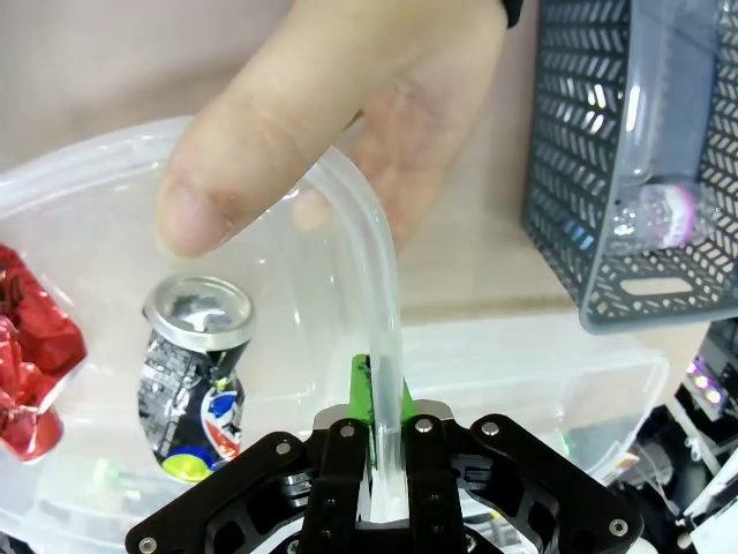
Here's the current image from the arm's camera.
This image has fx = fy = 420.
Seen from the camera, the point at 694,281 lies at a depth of 0.286 metres.
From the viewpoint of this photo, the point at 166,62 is 0.241 metres away.
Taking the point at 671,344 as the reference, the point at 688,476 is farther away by 0.931 metres.
